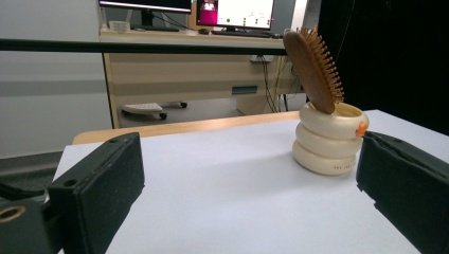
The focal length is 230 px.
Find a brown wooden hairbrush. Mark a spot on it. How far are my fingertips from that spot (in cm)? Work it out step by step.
Where the fingertips would meet: pixel (244, 142), depth: about 11.4 cm
Brown wooden hairbrush: pixel (306, 49), depth: about 28.6 cm
Ahead = object depth - fingertip depth = 28.6 - 11.4 = 17.2 cm
Right of the fingertips: about 9.2 cm
Down from the fingertips: about -10.5 cm
Distance = sqrt(ahead^2 + right^2 + down^2) = sqrt(17.2^2 + 9.2^2 + (-10.5)^2) = 22.2 cm
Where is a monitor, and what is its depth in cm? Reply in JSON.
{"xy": [234, 15], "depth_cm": 176.3}
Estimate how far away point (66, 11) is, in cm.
110.7
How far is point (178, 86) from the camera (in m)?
1.517
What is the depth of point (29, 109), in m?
1.205
